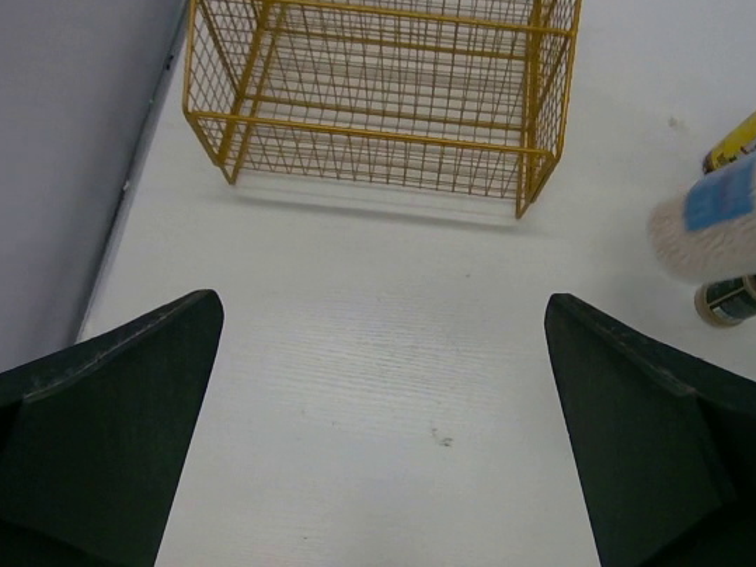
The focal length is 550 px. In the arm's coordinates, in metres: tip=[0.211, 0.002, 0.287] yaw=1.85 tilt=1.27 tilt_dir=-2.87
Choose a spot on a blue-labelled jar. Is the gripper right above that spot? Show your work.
Blue-labelled jar: pixel (725, 208)
Spot straight below the gripper: (391, 403)
Error right in the picture ≈ 0.165 m
Error up in the picture ≈ 0.075 m
Picture right, in the arm's axes = (cos(yaw), sin(yaw)) = (cos(1.85), sin(1.85)) = (-0.276, 0.961)
Picture up, in the arm's axes = (-sin(yaw), cos(yaw)) = (-0.961, -0.276)
Move = error right × picture right + error up × picture up = 0.165 × (-0.276, 0.961) + 0.075 × (-0.961, -0.276) = (-0.118, 0.138) m
Target = tip + move = (0.211, 0.002) + (-0.118, 0.138) = (0.093, 0.140) m
Distance to move = √((-0.118)² + 0.138²) = 0.182 m
Lined up (within 0.02 m)? 0.182 ≥ 0.02, so no
